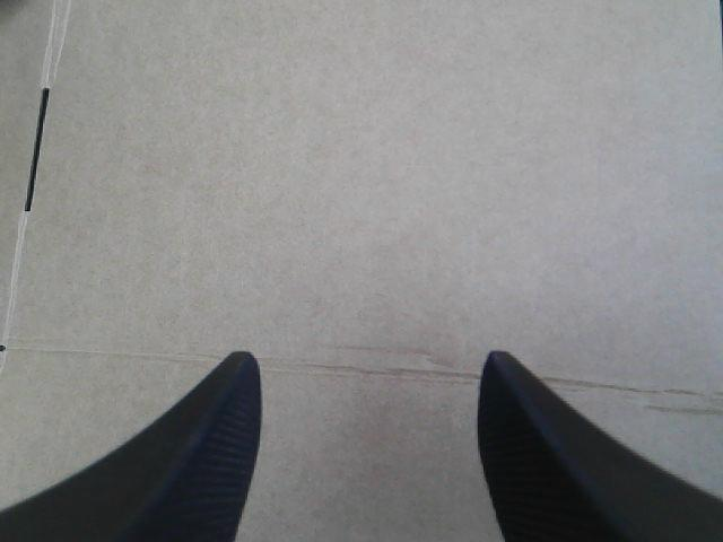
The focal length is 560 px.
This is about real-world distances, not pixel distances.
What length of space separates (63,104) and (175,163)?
0.234 feet

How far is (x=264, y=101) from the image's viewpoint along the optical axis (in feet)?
0.717

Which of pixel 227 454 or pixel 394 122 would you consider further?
pixel 394 122

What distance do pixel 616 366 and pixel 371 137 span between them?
109 mm

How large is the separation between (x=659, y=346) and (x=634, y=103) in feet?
0.240

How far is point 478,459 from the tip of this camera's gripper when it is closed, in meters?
0.067

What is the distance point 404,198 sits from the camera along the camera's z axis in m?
0.192

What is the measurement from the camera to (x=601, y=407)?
16.1cm

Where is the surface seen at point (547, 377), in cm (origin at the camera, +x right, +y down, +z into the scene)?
(5.6, 4.0, 16.7)

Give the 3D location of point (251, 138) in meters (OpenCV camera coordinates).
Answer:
(-0.043, -0.042, 0.218)

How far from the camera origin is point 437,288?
183 millimetres

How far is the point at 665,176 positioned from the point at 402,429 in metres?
0.111

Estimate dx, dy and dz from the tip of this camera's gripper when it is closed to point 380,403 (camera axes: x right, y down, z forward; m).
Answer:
(0.005, 0.020, 0.060)

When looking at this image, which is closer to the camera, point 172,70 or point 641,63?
point 641,63

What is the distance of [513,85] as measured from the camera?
18.6 cm

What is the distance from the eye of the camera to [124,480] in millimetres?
73

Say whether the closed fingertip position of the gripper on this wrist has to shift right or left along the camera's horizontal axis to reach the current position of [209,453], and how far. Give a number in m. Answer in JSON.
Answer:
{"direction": "left", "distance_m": 0.025}

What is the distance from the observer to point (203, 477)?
0.280ft

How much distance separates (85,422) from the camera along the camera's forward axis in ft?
0.723

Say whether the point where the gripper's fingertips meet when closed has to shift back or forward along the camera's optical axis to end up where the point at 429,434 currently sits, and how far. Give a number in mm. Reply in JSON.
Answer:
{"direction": "forward", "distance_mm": 53}

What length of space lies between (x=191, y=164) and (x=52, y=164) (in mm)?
74

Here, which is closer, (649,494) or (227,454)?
(649,494)

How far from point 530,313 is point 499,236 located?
0.026 metres

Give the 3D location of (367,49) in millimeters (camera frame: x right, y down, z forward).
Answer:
(3, -72, 207)

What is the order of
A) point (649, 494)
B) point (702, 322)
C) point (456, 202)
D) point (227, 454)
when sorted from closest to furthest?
point (649, 494), point (227, 454), point (702, 322), point (456, 202)

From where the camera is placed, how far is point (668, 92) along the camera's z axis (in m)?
0.170

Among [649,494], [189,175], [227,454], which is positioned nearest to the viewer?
[649,494]
